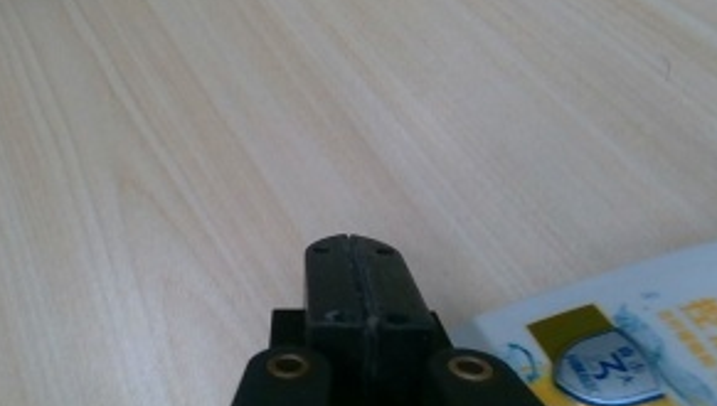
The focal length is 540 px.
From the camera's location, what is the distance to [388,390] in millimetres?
75

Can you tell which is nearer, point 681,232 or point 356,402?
point 356,402

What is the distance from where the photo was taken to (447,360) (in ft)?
0.23

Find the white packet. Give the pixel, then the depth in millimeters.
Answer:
(688, 350), 122 millimeters

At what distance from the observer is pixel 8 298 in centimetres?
14.5

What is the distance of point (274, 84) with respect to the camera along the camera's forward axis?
169mm

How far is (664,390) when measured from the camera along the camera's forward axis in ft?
0.39

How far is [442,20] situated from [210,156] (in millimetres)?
82

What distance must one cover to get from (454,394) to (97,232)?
12.6 centimetres

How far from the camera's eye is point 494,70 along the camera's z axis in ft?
0.53

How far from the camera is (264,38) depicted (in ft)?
0.59

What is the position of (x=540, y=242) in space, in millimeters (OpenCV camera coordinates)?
(44, 10, 136)

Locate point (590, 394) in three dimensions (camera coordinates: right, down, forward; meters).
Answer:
(0.049, 0.041, 0.119)

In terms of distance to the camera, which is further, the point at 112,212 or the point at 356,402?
the point at 112,212

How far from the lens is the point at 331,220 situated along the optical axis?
14.5cm

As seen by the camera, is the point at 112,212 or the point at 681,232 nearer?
the point at 681,232

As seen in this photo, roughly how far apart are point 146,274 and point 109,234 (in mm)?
19

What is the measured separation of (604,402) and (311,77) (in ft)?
0.38
